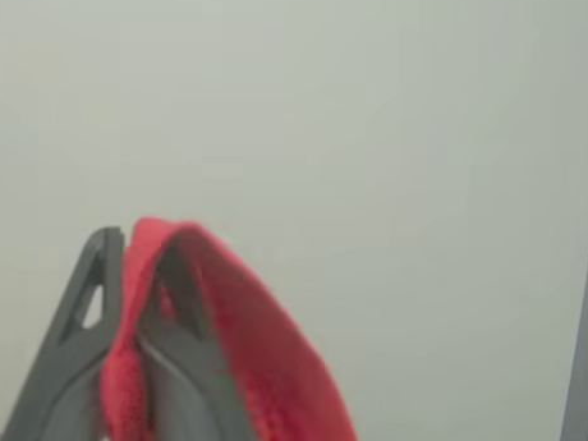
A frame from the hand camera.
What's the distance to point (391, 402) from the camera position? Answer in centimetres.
Approx. 60.6 centimetres.
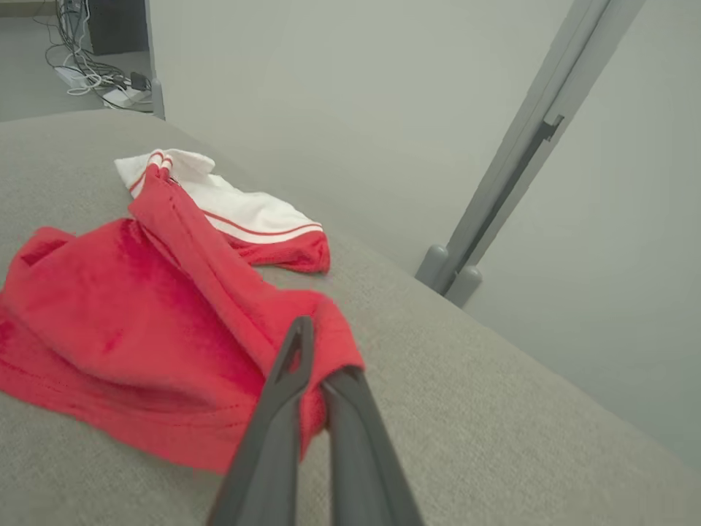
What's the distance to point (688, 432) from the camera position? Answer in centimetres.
Approx. 55.0 centimetres.
